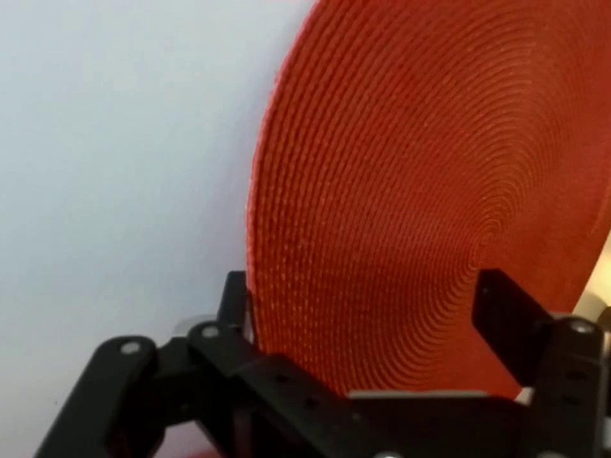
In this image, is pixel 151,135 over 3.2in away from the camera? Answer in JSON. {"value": true}
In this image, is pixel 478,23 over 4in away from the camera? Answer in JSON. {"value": true}
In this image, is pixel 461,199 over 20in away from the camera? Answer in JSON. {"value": false}
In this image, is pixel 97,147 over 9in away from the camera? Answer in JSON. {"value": false}
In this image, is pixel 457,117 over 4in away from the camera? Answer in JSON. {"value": true}
